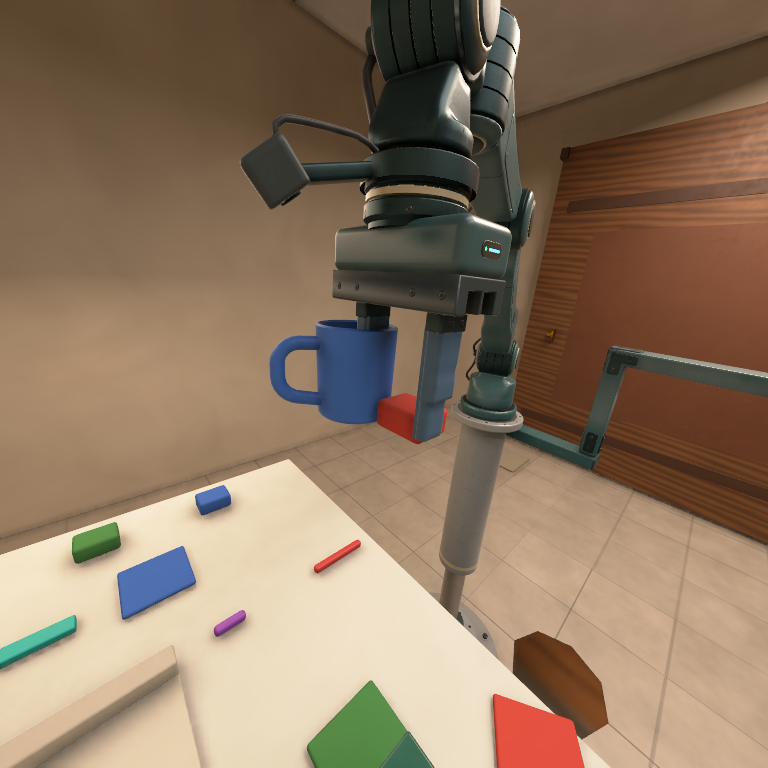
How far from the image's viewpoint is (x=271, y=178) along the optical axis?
0.459 feet

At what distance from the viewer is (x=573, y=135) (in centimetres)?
215.5

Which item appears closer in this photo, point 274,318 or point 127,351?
point 127,351

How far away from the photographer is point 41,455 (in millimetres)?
1386

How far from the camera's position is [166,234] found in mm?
1467

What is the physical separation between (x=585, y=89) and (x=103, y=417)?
343.7cm

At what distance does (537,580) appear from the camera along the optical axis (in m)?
1.383

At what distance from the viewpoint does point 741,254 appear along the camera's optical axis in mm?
1611

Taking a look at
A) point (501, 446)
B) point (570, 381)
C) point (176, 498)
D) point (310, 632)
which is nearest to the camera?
point (310, 632)

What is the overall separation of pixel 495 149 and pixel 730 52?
2700 mm

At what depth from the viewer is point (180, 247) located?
1.516 meters

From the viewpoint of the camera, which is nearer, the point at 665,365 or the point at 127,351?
the point at 665,365

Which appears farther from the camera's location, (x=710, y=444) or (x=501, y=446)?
(x=710, y=444)

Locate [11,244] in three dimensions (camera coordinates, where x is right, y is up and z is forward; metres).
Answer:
(-1.412, 0.529, 1.170)

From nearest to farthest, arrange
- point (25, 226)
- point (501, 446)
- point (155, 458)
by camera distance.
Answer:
1. point (501, 446)
2. point (25, 226)
3. point (155, 458)

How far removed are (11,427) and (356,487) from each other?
62.75 inches

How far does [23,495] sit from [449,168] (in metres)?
2.143

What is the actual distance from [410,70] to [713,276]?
2397 mm

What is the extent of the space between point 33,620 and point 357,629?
0.340 metres

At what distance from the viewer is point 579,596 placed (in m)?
1.324

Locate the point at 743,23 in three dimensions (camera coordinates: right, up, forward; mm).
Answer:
(1713, 1718, 1471)

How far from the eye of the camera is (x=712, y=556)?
1.600 m

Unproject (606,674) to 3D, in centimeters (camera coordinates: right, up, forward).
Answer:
(76.0, -99.2, 105.4)
